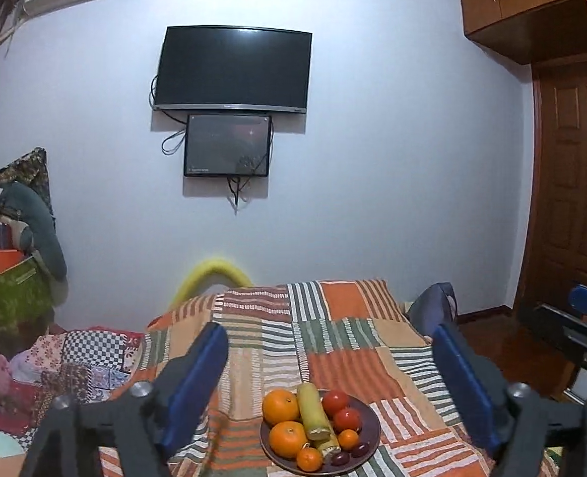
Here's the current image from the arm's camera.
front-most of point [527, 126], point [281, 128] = Point [281, 128]
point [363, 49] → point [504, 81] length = 1.1 m
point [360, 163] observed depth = 1.6 m
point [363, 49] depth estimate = 1.4 m
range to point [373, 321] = 0.8 m
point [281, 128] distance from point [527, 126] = 1.8 m
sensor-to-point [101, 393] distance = 0.7 m
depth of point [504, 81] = 1.6 m
